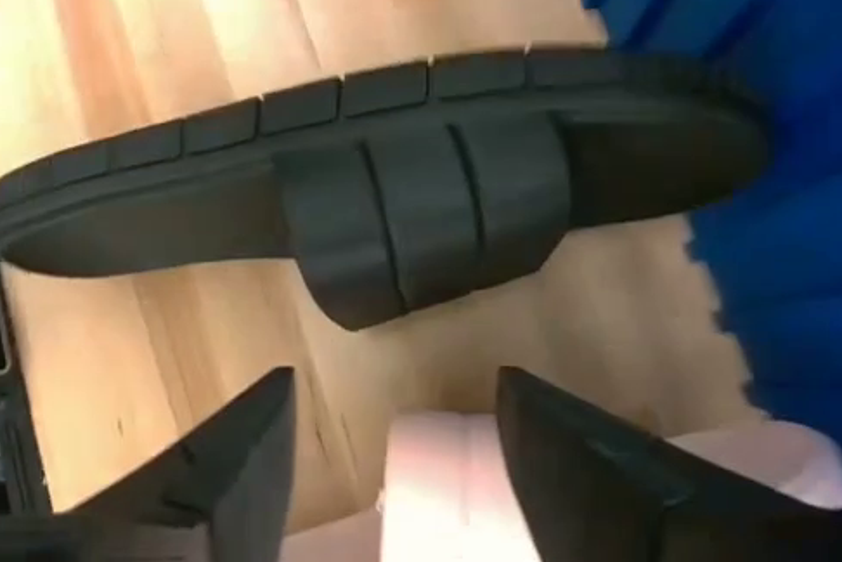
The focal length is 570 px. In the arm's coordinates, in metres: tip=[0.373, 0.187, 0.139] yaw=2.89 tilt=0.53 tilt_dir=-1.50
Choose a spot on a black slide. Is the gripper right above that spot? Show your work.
Black slide: pixel (376, 176)
Going straight down, the gripper lands at: (437, 380)
Error right in the picture ≈ -0.013 m
Error up in the picture ≈ 0.058 m
Picture right, in the arm's axes = (cos(yaw), sin(yaw)) = (cos(2.89), sin(2.89)) = (-0.969, 0.249)
Picture up, in the arm's axes = (-sin(yaw), cos(yaw)) = (-0.249, -0.969)
Move = error right × picture right + error up × picture up = -0.013 × (-0.969, 0.249) + 0.058 × (-0.249, -0.969) = (-0.002, -0.059) m
Goal = tip + move = (0.373, 0.187) + (-0.002, -0.059) = (0.371, 0.128) m
Length of the move = √((-0.002)² + (-0.059)²) = 0.059 m
Lined up (within 0.02 m)? 0.059 ≥ 0.02, so no
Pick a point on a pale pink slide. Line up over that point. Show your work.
Pale pink slide: pixel (454, 479)
Going straight down, the gripper lands at: (437, 380)
Error right in the picture ≈ 0.008 m
Error up in the picture ≈ -0.026 m
Picture right, in the arm's axes = (cos(yaw), sin(yaw)) = (cos(2.89), sin(2.89)) = (-0.969, 0.249)
Picture up, in the arm's axes = (-sin(yaw), cos(yaw)) = (-0.249, -0.969)
Move = error right × picture right + error up × picture up = 0.008 × (-0.969, 0.249) + (-0.026) × (-0.249, -0.969) = (-0.001, 0.027) m
Goal = tip + move = (0.373, 0.187) + (-0.001, 0.027) = (0.372, 0.214) m
Length of the move = √((-0.001)² + 0.027²) = 0.027 m
Lined up before the move (within 0.02 m)? 0.027 ≥ 0.02, so no
